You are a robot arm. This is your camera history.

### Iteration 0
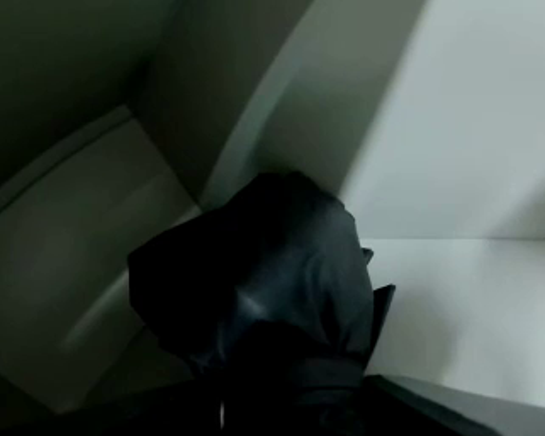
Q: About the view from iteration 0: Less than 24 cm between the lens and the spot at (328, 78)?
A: Yes.

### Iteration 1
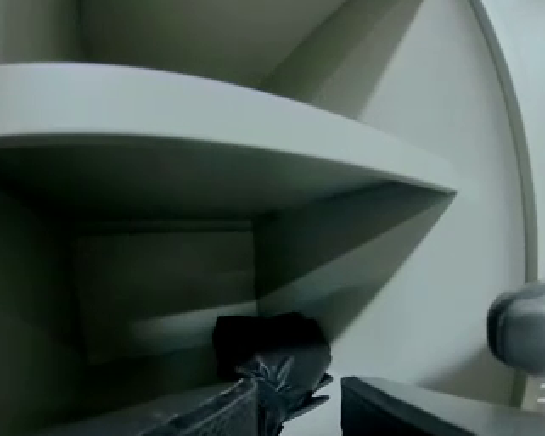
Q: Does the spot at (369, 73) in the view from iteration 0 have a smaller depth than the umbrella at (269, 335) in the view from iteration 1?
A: Yes.
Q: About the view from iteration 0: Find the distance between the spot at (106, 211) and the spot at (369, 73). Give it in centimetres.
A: 27.3
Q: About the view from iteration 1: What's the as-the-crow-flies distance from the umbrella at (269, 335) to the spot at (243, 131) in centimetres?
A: 20.7
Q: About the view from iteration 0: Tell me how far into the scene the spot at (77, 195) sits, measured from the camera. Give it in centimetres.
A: 23.8
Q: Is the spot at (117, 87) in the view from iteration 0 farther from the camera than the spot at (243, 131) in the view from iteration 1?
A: Yes.
